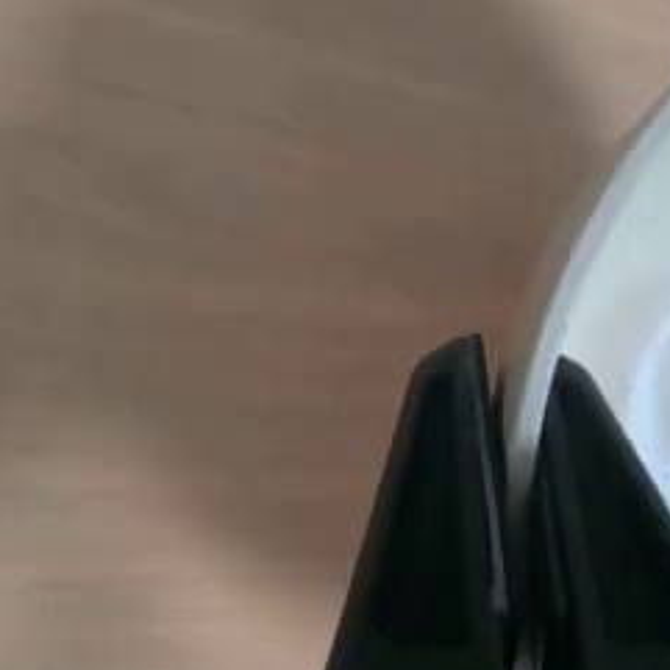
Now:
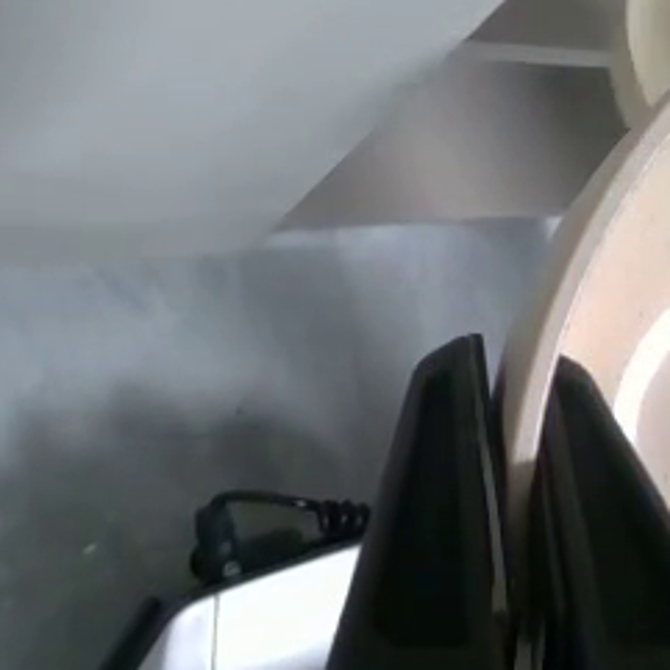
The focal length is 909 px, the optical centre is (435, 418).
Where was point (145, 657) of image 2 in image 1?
out of view
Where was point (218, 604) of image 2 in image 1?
out of view
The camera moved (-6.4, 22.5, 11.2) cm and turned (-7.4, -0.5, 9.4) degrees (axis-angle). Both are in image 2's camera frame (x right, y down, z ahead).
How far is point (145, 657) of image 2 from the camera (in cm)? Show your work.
Same point in image 1: out of view, so can't triangulate
Estimated depth: about 51.3 cm
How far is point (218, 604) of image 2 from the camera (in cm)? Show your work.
Same point in image 1: out of view, so can't triangulate
Estimated depth: about 52.9 cm
